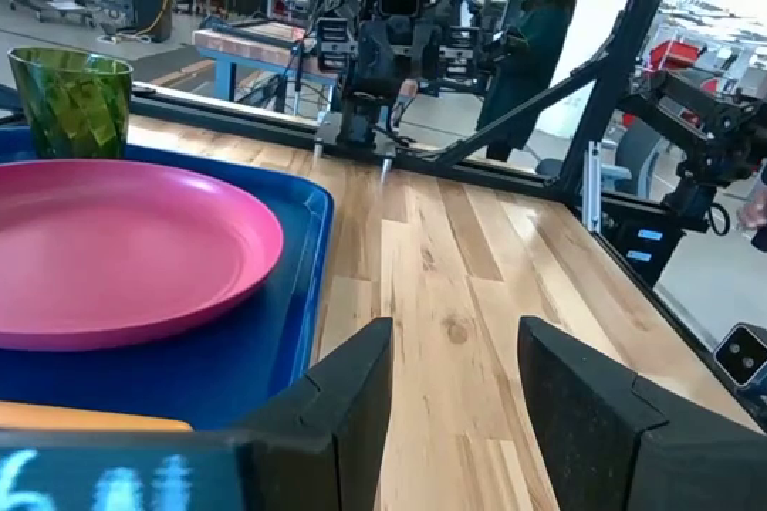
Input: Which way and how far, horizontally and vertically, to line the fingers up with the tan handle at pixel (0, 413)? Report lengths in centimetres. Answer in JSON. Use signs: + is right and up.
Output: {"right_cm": -21.3, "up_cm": -9.0}
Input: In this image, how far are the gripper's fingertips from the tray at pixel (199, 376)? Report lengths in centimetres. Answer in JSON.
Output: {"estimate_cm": 23.3}
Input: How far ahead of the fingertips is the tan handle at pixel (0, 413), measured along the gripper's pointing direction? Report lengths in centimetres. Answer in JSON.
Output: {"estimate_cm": 8.4}
